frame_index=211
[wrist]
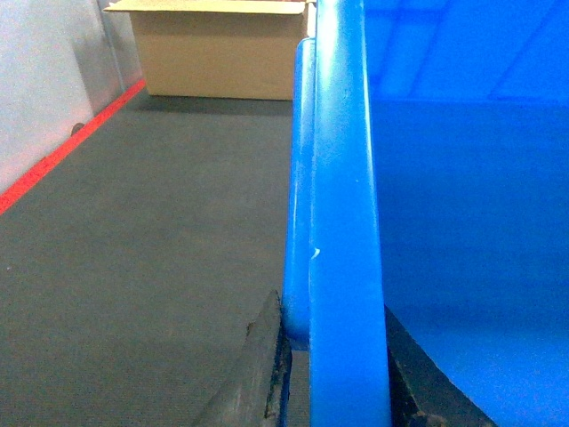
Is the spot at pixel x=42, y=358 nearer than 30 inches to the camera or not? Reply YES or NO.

YES

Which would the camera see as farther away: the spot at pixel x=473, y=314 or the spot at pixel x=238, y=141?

The spot at pixel x=238, y=141

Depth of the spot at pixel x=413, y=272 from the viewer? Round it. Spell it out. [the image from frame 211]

Ten inches

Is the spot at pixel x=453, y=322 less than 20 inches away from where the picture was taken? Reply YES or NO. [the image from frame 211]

YES

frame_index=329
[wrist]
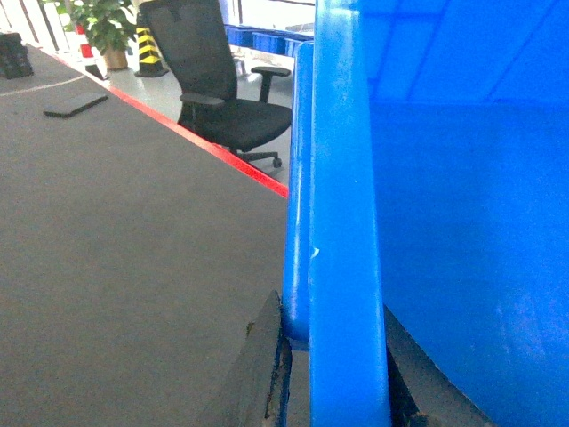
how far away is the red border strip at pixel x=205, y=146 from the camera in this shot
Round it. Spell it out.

Thirty-two inches

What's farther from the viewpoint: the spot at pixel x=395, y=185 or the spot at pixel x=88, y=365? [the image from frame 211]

The spot at pixel x=88, y=365

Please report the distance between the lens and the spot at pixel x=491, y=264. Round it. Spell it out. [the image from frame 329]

Ten inches

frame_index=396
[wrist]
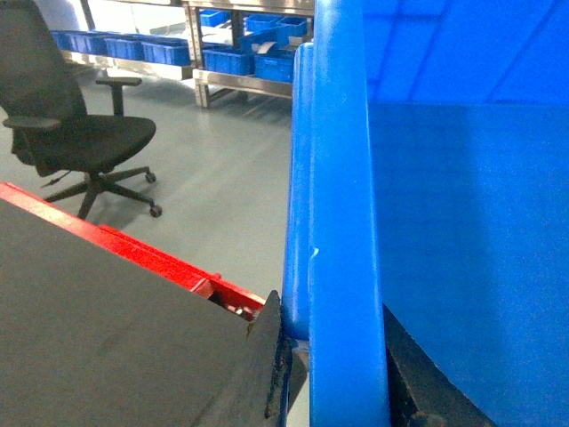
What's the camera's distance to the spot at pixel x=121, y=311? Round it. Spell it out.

Seventeen inches

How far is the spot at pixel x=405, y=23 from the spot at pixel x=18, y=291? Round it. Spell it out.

Twenty-one inches

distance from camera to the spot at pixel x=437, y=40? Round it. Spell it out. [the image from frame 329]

Nine inches

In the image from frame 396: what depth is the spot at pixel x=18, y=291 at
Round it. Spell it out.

Eighteen inches

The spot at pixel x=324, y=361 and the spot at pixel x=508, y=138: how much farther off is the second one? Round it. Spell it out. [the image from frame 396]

Eight inches

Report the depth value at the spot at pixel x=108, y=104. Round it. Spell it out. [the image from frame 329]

Forty inches

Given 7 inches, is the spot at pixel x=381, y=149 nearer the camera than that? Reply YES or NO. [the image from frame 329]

NO

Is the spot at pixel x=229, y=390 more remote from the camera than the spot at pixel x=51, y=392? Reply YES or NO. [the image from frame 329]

NO

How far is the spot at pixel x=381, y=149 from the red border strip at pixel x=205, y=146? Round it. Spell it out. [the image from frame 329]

Twenty-four inches

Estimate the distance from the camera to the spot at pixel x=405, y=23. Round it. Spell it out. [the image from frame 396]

Nine inches

